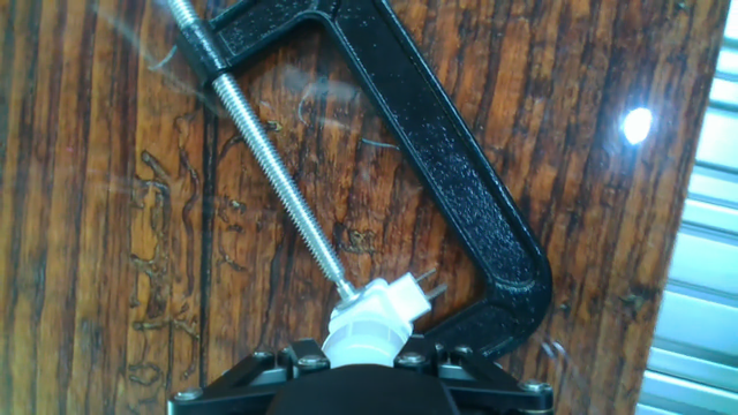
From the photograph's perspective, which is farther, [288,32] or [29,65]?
[29,65]

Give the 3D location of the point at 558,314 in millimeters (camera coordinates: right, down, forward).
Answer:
(127, 76, 355)

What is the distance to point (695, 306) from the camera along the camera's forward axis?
1.136 ft

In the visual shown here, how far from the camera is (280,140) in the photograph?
14.47 inches

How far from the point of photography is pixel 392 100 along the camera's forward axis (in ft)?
1.13

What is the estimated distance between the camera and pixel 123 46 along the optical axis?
37.4 cm

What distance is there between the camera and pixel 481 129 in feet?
1.16

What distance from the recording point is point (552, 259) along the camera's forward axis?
35.3 centimetres

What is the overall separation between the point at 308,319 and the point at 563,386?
183 mm

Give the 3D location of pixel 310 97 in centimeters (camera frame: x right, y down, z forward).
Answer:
(-4.3, -7.3, 36.3)

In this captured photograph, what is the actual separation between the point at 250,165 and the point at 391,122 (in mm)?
107

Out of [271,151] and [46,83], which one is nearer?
[271,151]

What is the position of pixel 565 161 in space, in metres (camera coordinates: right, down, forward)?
(0.128, -0.027, 0.348)

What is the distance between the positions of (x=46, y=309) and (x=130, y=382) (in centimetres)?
8.5

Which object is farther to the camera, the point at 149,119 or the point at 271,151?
the point at 149,119

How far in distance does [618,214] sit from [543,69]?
108 mm

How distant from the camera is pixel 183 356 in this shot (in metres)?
0.39

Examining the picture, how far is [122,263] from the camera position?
0.39 m

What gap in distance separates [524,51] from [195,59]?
217mm

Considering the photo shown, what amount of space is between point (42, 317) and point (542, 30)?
0.42 meters

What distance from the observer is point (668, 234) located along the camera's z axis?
344 mm
